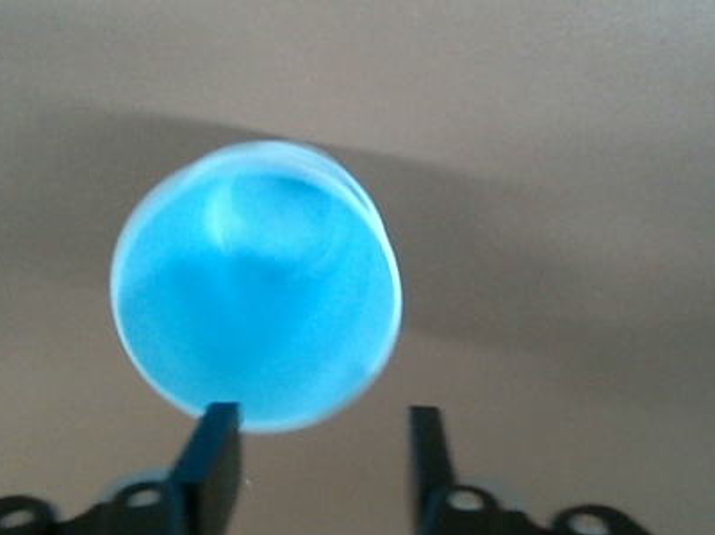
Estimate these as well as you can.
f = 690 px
Query: In the wrist camera image, what side-to-side and up-down translation aligns the tool tip with the upright paler blue cup located at (255, 286)? [cm] Tell me briefly.
Result: Just 3 cm left and 2 cm up.
Query: Going 5 cm along the direction the fingers point: short of the upright paler blue cup located at (255, 286) still?
Result: yes
